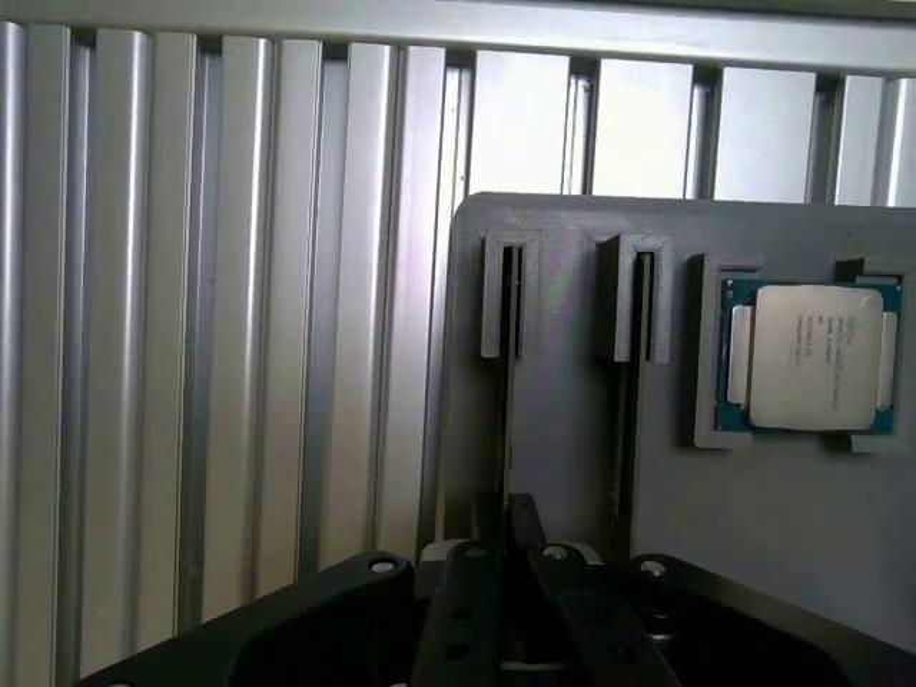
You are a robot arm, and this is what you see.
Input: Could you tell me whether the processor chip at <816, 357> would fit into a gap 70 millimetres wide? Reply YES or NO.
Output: YES
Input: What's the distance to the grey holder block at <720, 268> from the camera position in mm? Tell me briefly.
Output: Estimated at 163 millimetres.
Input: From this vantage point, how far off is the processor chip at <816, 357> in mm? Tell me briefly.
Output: It's 161 millimetres away.
